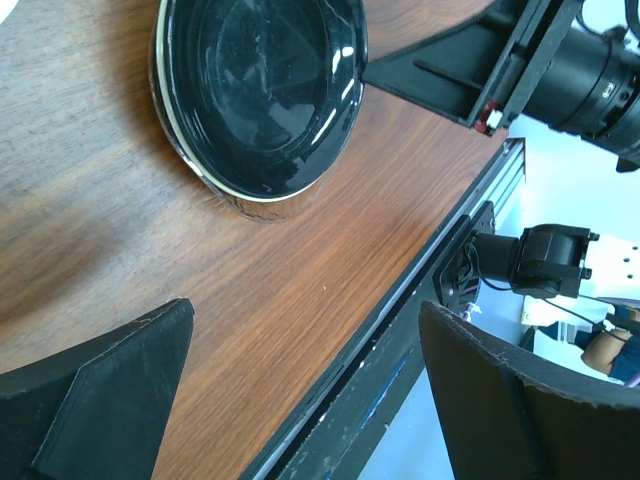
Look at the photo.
[request] Which one is closer to the lens, the point at column 292, row 16 or the point at column 80, row 328, in this image?
[reply] point at column 80, row 328
[request] Please give distance of the point at column 171, row 112 from the point at column 80, row 328. Answer in metres. Just the number.
[reply] 0.112
[request] Depth estimate for the point at column 175, row 328, please. Answer in metres. Just the number.
[reply] 0.130
[request] Compute the depth of the point at column 59, row 73 in camera coordinates. Answer in metres. Just the number.
[reply] 0.165
[request] What's the distance from my viewpoint to the point at column 171, row 112 (metres)? Just the number.
[reply] 0.181
[request] How far is the point at column 245, row 144 from me, looking through this camera (metres)? Just the number.
[reply] 0.219
[request] From the camera, how far is the point at column 444, row 257 (metres)? Just the number.
[reply] 0.508
[request] Distance from the point at column 444, row 257 to the point at column 292, row 16 (metres)? Just the number.
[reply] 0.365
